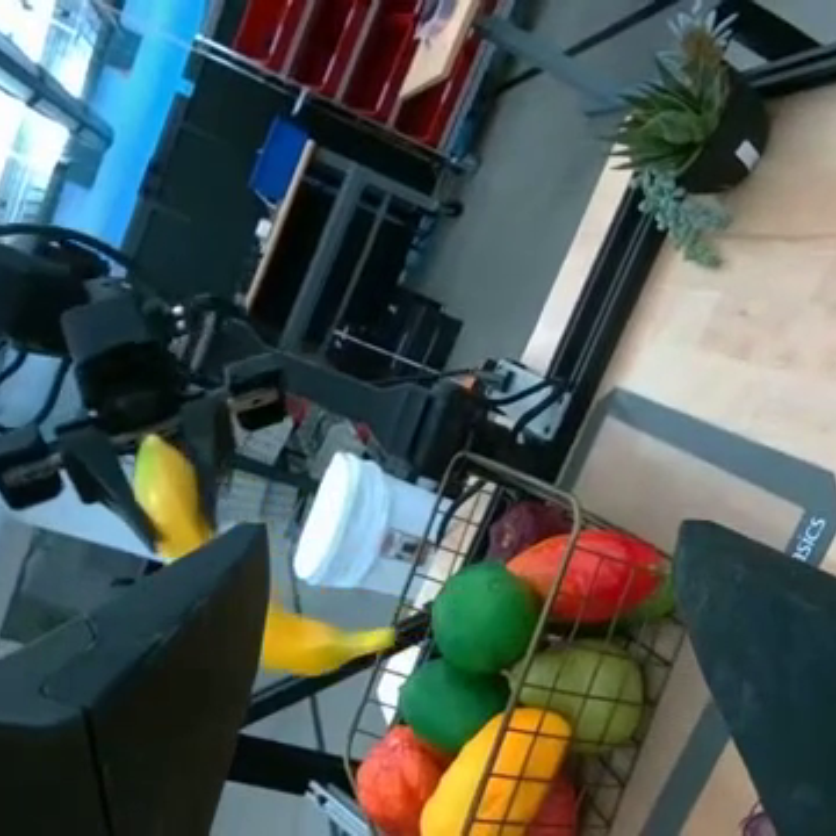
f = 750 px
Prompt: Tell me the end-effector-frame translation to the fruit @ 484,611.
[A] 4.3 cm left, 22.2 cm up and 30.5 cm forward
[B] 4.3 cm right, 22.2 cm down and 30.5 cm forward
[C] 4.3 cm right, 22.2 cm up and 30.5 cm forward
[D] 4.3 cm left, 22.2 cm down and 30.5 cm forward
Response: B

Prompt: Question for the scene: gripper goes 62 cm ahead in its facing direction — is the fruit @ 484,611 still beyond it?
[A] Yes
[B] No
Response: B

